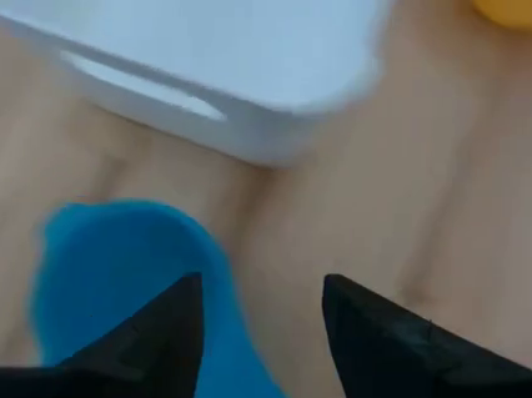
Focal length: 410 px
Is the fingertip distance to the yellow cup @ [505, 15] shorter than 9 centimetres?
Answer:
No
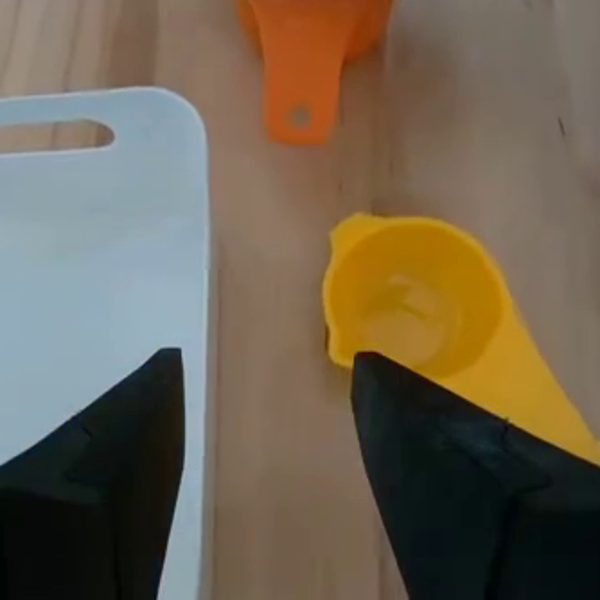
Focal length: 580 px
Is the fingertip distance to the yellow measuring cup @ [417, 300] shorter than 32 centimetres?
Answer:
Yes
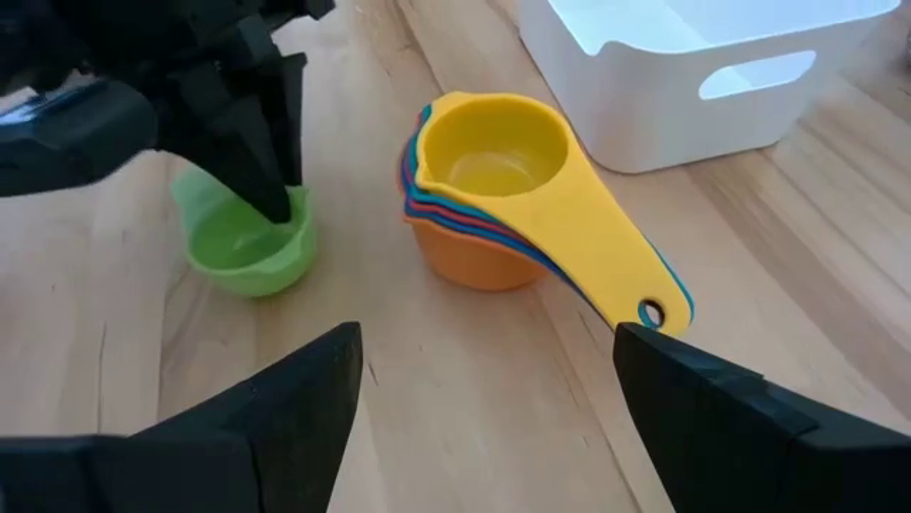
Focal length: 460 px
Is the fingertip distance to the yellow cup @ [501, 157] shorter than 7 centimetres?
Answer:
No
